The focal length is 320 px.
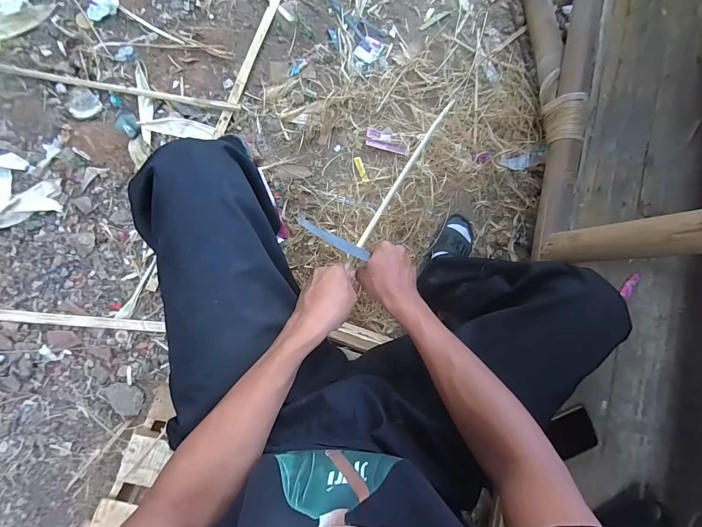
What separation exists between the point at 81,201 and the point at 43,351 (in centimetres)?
35.1

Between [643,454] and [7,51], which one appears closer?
[643,454]

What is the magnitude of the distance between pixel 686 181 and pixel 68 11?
57.35 inches

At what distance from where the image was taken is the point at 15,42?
2.446 feet

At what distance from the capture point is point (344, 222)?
818 millimetres

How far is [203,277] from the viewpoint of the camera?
0.336m

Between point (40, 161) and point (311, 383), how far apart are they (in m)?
0.838

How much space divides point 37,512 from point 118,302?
48.9 cm

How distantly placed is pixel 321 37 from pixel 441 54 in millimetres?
337

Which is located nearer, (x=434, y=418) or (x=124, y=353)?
(x=434, y=418)

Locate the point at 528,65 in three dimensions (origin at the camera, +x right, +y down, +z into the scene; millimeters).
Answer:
(512, -569, 929)

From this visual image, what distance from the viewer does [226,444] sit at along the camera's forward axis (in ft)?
1.032

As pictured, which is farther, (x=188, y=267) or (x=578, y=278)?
(x=578, y=278)

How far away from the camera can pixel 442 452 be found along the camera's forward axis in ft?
1.213

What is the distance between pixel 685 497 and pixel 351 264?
767 mm

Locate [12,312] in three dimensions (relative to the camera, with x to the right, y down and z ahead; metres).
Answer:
(-0.754, 0.109, 0.718)

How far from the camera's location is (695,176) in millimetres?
693

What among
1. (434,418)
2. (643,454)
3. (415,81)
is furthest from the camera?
(415,81)

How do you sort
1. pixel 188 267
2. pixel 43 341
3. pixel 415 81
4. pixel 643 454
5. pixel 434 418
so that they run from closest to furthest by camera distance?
pixel 188 267 < pixel 434 418 < pixel 643 454 < pixel 43 341 < pixel 415 81

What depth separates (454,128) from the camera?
89.4 centimetres

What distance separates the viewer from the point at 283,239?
32.64 inches

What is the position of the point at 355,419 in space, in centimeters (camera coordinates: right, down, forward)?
(0.5, 17.9, 37.1)

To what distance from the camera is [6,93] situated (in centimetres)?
74.5
